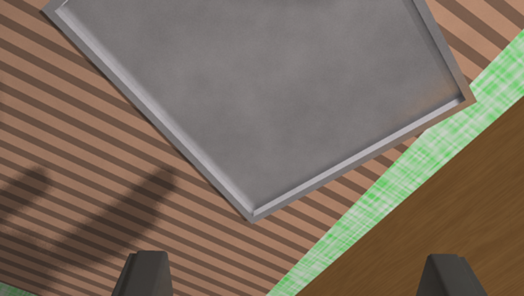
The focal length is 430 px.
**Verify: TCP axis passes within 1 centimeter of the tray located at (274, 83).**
No.

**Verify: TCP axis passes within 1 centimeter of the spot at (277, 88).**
No.

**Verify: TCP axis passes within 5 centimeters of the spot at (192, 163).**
No.

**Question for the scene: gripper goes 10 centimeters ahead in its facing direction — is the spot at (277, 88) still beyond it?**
Yes.

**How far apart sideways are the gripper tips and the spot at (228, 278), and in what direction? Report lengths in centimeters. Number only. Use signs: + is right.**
-4.2

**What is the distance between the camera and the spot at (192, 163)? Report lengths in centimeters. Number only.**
33.2

